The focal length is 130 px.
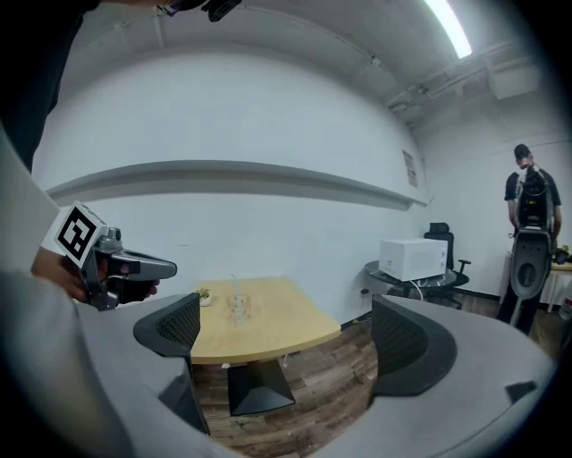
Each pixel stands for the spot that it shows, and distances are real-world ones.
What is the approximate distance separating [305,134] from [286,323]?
3.728ft

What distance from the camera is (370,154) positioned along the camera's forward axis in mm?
1110

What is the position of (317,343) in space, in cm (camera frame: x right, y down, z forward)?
(10.7, 38.7, 36.9)

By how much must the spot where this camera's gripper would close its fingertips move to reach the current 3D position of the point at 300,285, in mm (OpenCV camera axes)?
(122, 391, 904)

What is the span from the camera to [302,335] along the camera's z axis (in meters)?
0.383

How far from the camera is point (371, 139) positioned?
1140 millimetres

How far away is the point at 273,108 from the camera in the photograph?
2.585ft

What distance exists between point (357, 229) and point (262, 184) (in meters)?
0.958

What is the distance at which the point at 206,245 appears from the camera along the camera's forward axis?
2.622 feet

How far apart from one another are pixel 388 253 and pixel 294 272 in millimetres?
708

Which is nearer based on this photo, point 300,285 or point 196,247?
point 196,247

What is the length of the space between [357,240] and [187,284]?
1.437 meters

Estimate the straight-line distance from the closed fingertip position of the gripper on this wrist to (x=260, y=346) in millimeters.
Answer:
383

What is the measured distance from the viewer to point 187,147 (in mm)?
609

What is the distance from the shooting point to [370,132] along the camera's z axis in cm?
114.7

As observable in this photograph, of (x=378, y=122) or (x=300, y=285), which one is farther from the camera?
(x=378, y=122)

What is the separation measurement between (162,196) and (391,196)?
7.246 ft

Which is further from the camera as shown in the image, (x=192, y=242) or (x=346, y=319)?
(x=346, y=319)

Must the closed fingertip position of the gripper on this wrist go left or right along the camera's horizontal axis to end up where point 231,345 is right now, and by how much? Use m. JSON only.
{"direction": "left", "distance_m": 0.160}

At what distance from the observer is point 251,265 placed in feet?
2.933

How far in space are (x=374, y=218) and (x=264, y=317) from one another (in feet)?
4.552

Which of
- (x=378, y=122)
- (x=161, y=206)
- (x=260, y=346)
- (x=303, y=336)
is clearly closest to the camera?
(x=260, y=346)

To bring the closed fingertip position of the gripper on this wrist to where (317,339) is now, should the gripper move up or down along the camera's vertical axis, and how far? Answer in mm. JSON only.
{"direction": "down", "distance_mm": 312}

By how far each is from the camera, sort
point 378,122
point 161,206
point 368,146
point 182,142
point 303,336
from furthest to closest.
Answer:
point 378,122 > point 368,146 > point 161,206 > point 182,142 > point 303,336

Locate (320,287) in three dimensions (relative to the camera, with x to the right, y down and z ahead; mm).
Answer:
(290, 492, 1069)

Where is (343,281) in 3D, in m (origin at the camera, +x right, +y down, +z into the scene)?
(0.532, 0.482, 1.150)

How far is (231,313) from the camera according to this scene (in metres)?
0.462
